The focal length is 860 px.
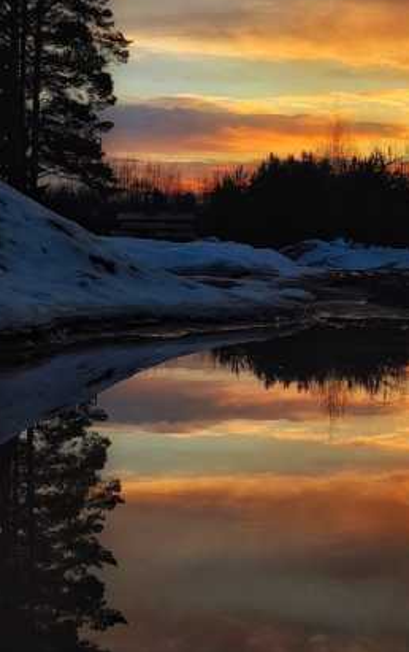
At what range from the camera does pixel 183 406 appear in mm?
5908

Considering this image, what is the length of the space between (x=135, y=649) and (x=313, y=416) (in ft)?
10.9

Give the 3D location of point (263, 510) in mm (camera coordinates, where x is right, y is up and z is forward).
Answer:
(243, -746, 3485)

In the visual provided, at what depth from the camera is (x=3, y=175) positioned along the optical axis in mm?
20488

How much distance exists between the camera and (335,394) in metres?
6.35

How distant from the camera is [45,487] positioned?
3883 mm

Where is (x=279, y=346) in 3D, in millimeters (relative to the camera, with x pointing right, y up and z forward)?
(874, -238, 9879)

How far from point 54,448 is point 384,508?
1.92 metres

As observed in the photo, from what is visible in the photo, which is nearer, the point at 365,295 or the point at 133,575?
the point at 133,575

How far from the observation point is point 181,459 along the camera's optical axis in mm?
4433

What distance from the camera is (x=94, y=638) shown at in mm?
2358

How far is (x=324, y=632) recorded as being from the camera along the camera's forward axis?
2344 millimetres

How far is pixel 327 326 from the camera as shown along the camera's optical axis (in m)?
12.4

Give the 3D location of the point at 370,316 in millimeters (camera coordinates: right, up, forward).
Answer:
(2752, 157, 14064)

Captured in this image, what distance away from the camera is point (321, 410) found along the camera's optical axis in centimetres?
568

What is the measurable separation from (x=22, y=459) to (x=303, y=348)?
5.63 m

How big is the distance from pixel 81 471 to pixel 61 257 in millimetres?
8180

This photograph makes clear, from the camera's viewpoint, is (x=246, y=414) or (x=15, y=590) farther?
(x=246, y=414)

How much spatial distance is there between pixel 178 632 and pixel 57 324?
780 centimetres

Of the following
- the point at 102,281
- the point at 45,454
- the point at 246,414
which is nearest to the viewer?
the point at 45,454

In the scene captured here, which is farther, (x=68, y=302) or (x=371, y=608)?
(x=68, y=302)

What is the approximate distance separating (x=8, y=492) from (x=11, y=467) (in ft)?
1.35

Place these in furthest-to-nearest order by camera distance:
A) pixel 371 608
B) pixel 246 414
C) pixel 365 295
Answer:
pixel 365 295 → pixel 246 414 → pixel 371 608
